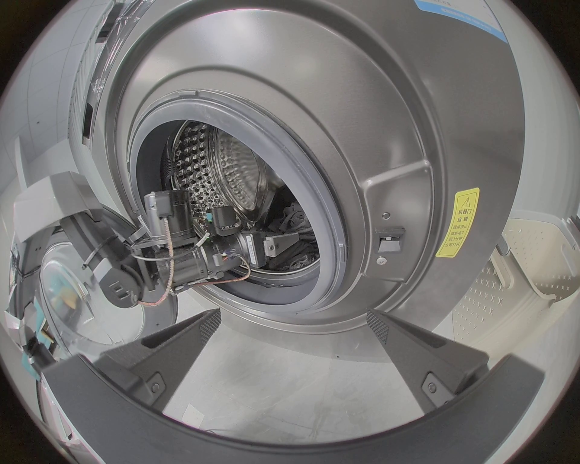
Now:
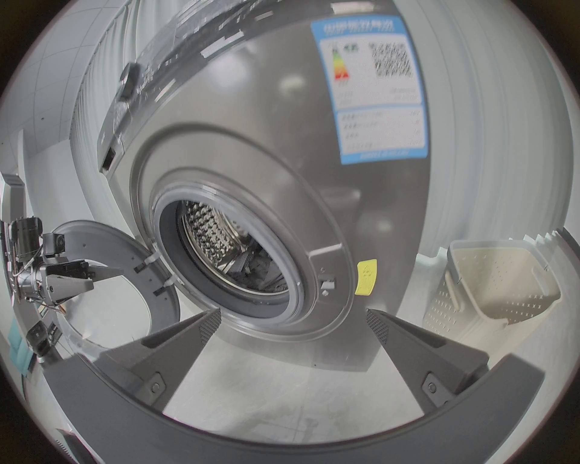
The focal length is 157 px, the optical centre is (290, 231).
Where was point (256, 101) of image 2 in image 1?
out of view
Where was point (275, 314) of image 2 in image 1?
[294, 299]
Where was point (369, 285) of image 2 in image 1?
[459, 239]
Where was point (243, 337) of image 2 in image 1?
[253, 326]
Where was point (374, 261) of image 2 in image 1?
[477, 192]
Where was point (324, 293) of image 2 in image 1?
[380, 260]
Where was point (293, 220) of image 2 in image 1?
[340, 111]
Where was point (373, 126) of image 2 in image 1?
out of view
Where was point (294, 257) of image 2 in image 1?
[339, 193]
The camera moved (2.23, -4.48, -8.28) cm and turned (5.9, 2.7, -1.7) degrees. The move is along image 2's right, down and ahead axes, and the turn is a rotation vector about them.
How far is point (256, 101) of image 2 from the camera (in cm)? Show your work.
Match in image 1: out of view, so can't triangulate
Depth ≈ 10.1 cm
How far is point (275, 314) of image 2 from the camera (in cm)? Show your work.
Match in image 1: (294, 299)
Lens distortion: too large to triangulate
Depth ≈ 31.0 cm
